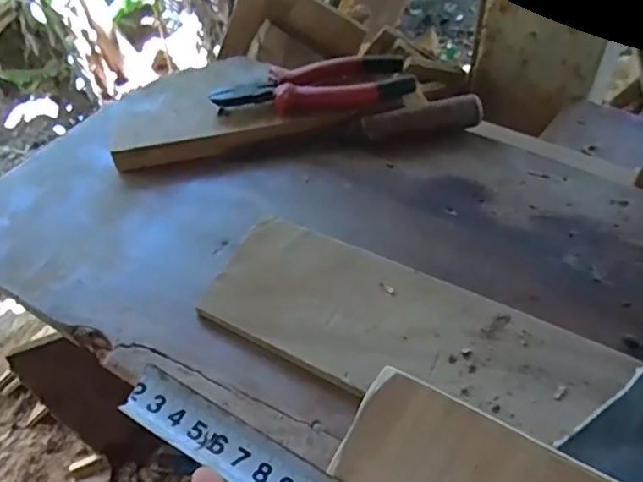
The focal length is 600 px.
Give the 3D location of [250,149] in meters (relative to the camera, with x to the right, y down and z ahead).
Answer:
(-0.066, -0.085, 0.554)

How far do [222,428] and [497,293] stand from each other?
274 mm

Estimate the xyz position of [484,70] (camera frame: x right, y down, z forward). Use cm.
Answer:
(22.1, -23.1, 81.4)

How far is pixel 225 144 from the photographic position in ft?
1.828

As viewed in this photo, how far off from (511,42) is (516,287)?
43.8 centimetres

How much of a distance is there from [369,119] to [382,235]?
12.1cm

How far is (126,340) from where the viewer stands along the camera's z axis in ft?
1.412

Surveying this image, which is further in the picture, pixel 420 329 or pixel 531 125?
pixel 531 125

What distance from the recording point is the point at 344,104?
21.51 inches

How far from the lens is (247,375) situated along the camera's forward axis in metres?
0.409

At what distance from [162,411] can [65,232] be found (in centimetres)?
32.9

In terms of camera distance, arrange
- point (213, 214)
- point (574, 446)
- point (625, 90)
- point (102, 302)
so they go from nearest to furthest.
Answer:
1. point (574, 446)
2. point (102, 302)
3. point (213, 214)
4. point (625, 90)

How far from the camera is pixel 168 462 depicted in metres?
1.173

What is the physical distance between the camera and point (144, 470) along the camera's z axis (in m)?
1.161

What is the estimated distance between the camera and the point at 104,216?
52.6 centimetres

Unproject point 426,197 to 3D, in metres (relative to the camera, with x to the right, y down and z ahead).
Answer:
(0.089, -0.037, 0.509)

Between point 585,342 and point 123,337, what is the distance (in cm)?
31.5

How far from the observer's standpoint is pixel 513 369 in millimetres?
379

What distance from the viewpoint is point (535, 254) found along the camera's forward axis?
0.462 meters

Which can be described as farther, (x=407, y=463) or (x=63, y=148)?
(x=63, y=148)

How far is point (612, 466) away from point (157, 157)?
43.1 cm

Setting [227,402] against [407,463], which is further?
[227,402]

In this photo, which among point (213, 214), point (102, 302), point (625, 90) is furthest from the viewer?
point (625, 90)
